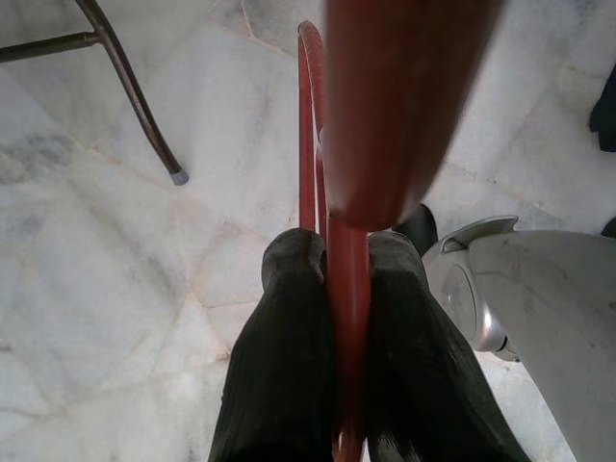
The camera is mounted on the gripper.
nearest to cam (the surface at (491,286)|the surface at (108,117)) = surface at (491,286)
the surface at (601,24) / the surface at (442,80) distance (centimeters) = 68
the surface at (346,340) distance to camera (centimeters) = 7
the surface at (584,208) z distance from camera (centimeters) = 58
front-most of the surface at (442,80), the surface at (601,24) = surface at (442,80)
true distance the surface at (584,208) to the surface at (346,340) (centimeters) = 66
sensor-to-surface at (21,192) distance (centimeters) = 67
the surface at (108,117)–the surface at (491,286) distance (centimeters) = 63
